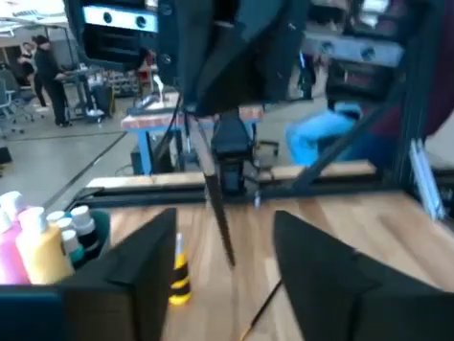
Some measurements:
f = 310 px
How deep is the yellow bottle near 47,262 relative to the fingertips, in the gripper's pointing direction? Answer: 21.4 centimeters.
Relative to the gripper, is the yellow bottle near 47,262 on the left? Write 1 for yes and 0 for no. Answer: 1
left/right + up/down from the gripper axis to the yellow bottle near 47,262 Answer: Left 19.5 centimeters, down 17.0 centimeters.
